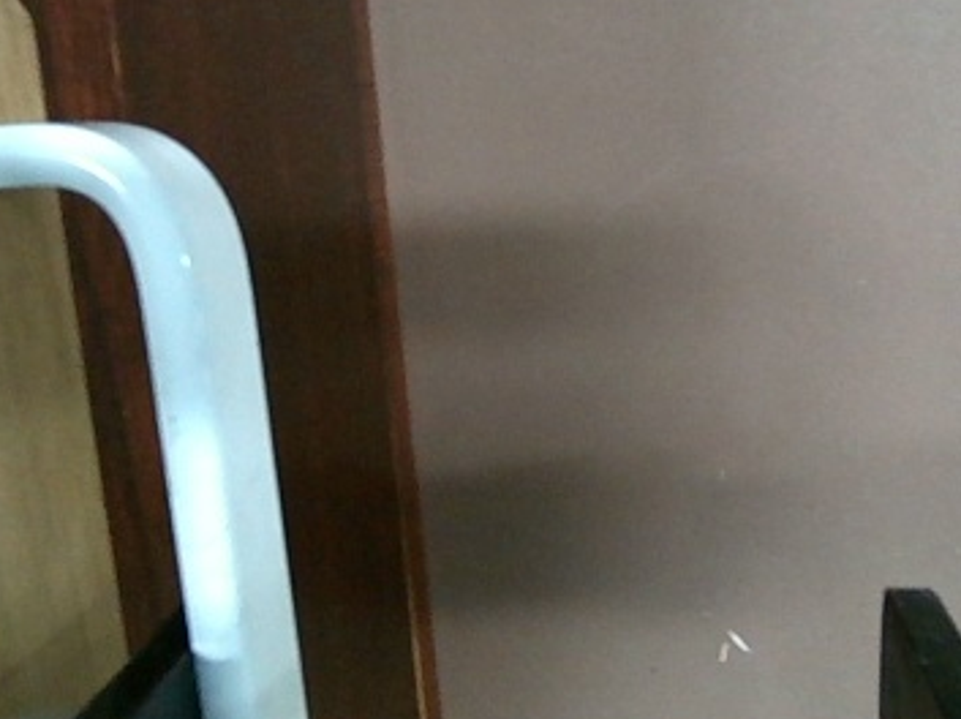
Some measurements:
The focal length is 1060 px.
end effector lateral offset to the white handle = 4.2 cm left.
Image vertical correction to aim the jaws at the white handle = Up.
